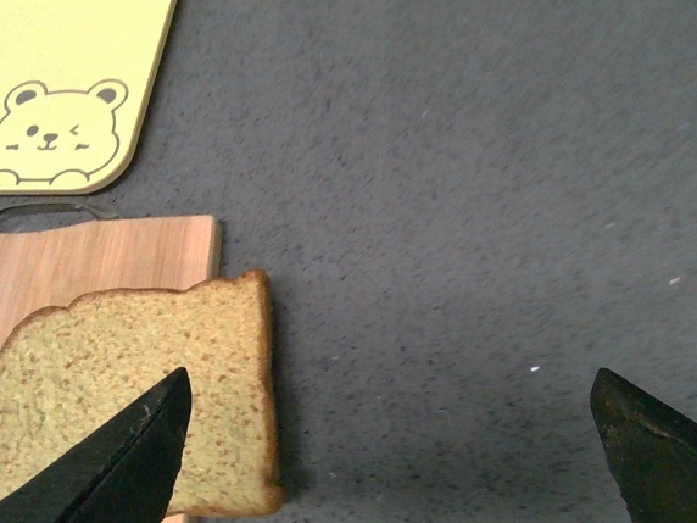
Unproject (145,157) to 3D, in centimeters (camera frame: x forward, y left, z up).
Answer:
(33.0, 13.8, 7.1)

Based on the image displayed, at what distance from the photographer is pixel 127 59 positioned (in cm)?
36.7

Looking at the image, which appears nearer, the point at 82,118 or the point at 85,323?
the point at 85,323

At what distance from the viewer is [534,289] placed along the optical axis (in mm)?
267

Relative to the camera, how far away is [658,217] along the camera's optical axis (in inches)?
11.03

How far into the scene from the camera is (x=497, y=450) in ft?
0.768

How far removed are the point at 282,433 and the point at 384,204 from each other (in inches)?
5.69

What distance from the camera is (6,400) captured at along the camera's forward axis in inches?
9.19

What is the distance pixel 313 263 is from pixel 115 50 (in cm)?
24.6

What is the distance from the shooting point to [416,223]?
0.290 m

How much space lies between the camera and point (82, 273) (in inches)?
10.91

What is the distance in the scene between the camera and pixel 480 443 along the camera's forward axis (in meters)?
0.236

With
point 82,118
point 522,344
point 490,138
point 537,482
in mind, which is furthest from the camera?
point 82,118

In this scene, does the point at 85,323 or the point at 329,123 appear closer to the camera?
the point at 85,323

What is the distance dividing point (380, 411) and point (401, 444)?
19mm

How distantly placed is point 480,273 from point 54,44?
372 mm

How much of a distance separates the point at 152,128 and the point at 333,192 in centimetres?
14.2

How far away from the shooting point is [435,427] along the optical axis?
0.791ft

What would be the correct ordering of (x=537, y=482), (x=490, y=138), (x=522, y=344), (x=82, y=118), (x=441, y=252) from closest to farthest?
(x=537, y=482) → (x=522, y=344) → (x=441, y=252) → (x=490, y=138) → (x=82, y=118)

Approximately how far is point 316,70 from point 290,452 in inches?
10.19

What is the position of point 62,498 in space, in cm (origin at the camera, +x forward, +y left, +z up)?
(6.4, 3.9, -3.2)

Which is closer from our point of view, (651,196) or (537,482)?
(537,482)

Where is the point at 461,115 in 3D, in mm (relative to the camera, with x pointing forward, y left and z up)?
(323, -74, 97)
